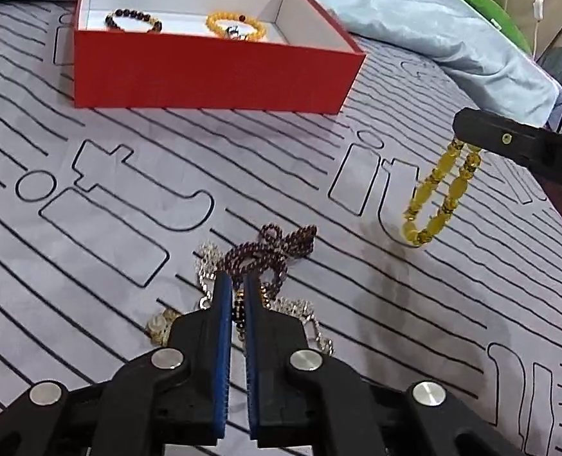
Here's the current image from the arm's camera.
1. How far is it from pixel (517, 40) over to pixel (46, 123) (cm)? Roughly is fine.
Roughly 125 centimetres.
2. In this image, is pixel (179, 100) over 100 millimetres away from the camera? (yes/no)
Yes.
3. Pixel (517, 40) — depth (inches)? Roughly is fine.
Roughly 37 inches.
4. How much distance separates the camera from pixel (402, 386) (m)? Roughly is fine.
Roughly 0.21 metres.
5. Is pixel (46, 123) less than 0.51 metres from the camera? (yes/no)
Yes.
